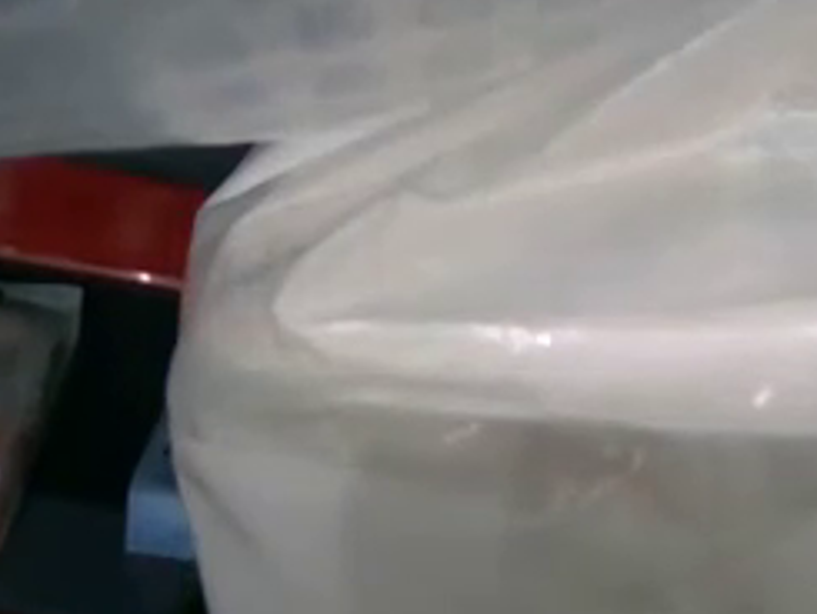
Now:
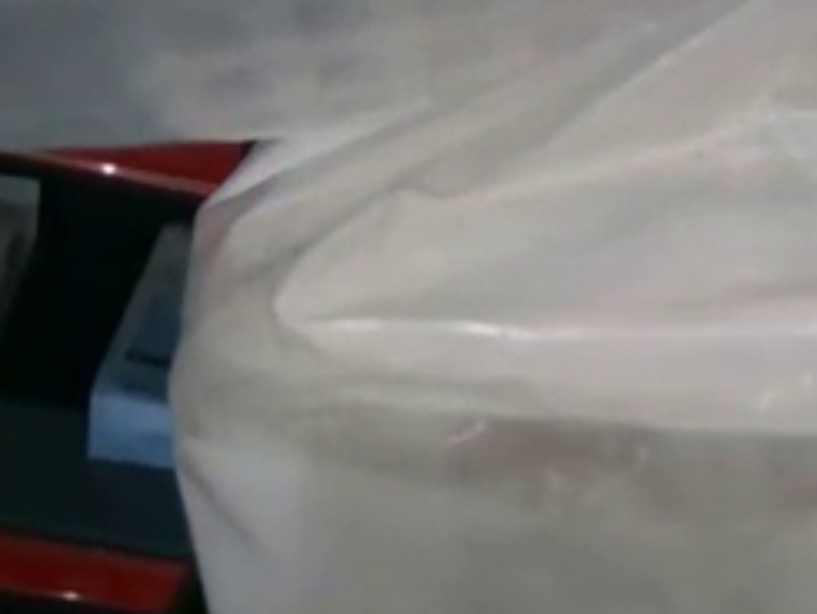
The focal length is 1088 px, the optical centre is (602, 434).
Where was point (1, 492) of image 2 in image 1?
[42, 587]
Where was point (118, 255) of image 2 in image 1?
[155, 356]
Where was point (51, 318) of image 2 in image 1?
[91, 418]
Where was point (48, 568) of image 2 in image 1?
out of view
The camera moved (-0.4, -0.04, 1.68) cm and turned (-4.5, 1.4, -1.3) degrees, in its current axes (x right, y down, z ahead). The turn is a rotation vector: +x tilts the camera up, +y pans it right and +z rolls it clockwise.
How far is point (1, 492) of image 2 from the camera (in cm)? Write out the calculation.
In image 1: (42, 587)
Lens distortion: small
Corrected for the turn = (42, 587) rotated by (4.5, -1.4, 1.3) degrees = (10, 489)
Shift in x = 10 - 1 = 9 px, too small to triangulate
Depth by eye ≈ 69.6 cm
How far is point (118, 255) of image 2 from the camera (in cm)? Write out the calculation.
In image 1: (155, 356)
Lens distortion: small
Corrected for the turn = (155, 356) rotated by (4.5, -1.4, 1.3) degrees = (122, 257)
Shift in x = 122 - 118 = 4 px, too small to triangulate
Depth by eye ≈ 78.8 cm
